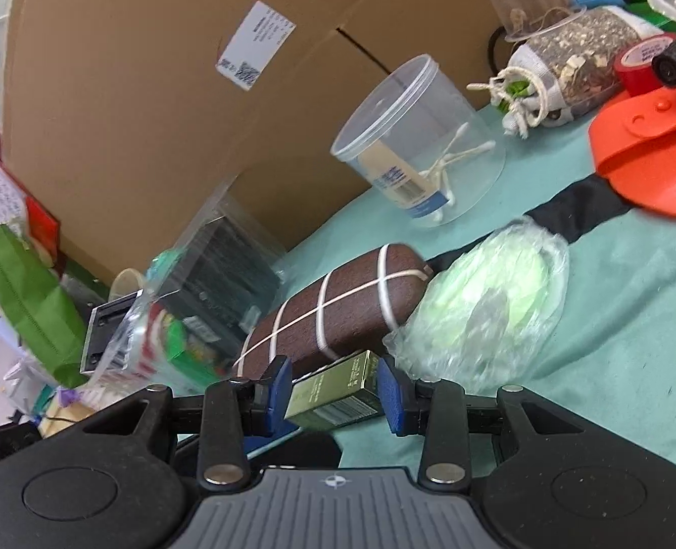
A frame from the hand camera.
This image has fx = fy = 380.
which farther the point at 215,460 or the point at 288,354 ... the point at 288,354
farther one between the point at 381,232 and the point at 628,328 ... the point at 381,232
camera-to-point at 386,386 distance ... 11.9 cm
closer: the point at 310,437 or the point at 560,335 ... the point at 560,335
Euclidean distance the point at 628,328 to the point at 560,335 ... 2.7 cm
